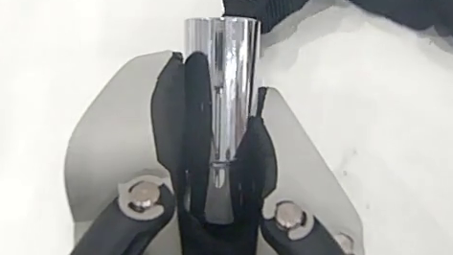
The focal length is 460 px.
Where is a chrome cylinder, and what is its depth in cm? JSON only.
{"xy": [225, 42], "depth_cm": 11.5}
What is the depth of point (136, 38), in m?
0.17
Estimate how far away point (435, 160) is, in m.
0.15
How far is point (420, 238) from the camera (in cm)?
13.9
